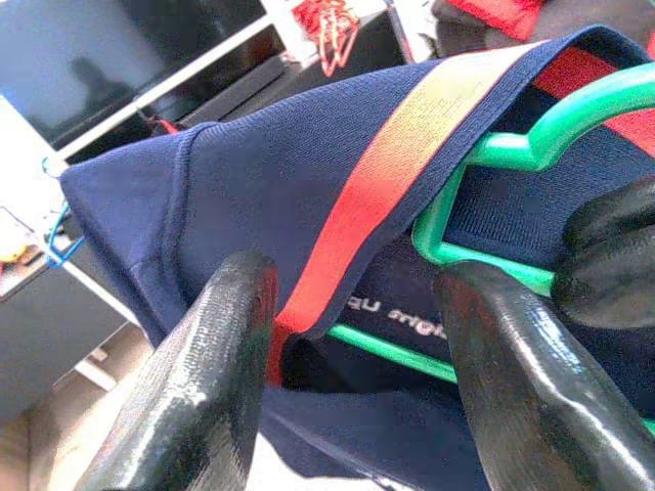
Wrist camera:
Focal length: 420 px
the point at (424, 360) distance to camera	5.8 inches
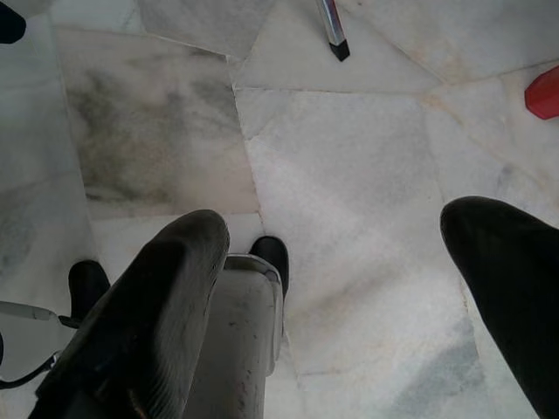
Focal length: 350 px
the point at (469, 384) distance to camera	24.0 inches
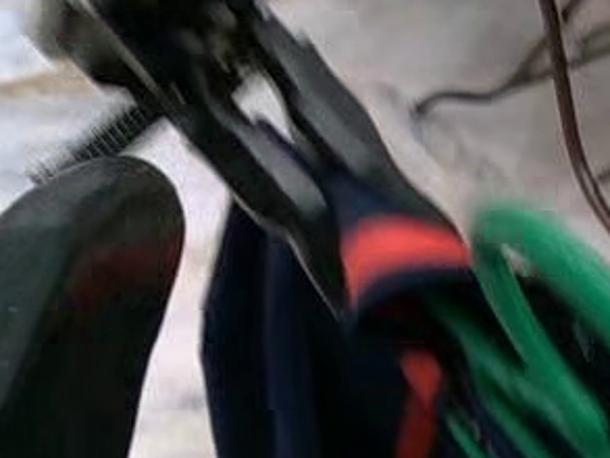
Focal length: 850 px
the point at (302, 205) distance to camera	7.6 inches
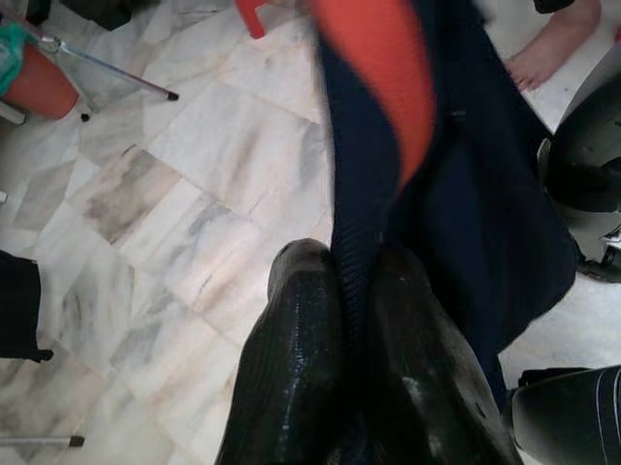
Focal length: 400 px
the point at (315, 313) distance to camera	2.4 inches
